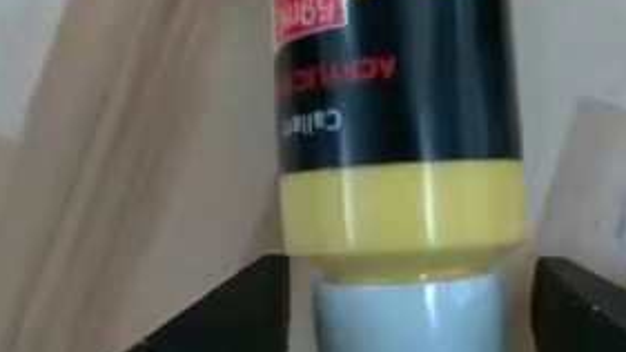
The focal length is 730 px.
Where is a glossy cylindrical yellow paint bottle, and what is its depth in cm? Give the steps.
Position in the image: (402, 168)
Endpoints: (279, 110), (513, 99)
Size in pixels = sqrt((513 - 279)**2 + (110 - 99)**2) = 234 px
Real size ~ 3.1 cm
Distance from the camera = focal length * real size / size in pixels = 730 * 3.1 / 234 = 9.7 cm
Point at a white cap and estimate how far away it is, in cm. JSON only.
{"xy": [413, 335], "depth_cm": 9.3}
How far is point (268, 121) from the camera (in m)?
0.120
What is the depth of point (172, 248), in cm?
12.0
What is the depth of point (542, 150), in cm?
11.8
